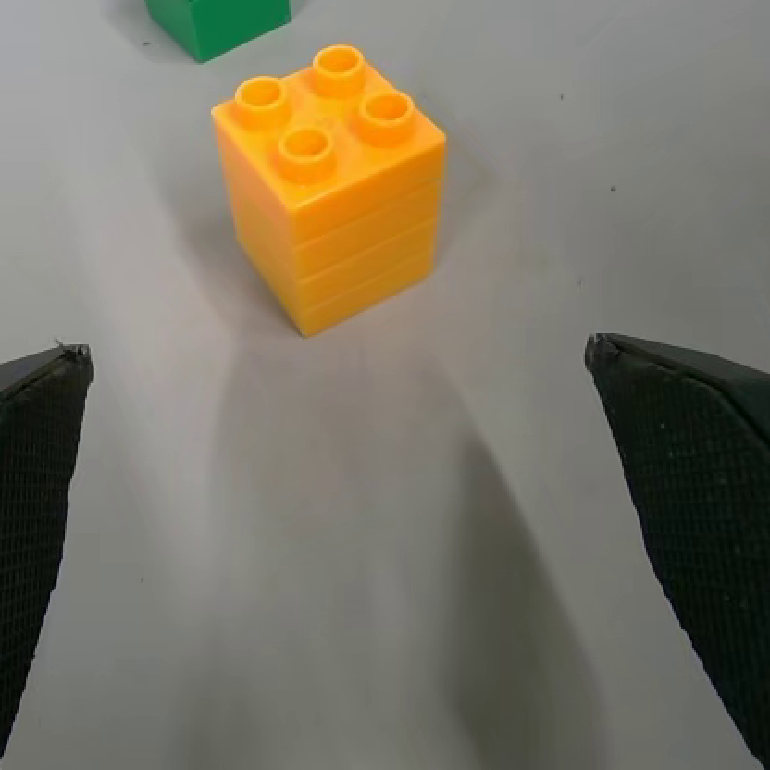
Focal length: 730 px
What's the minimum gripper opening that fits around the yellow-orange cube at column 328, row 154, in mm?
45

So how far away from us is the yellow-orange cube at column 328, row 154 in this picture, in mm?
125

